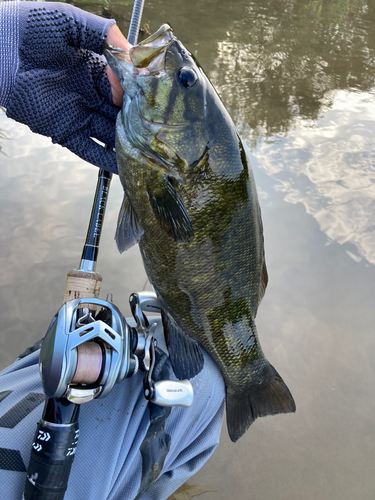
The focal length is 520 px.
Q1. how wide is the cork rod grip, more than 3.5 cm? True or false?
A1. False

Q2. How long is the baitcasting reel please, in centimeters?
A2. 10.2 cm

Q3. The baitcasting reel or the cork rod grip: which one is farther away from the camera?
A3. The cork rod grip

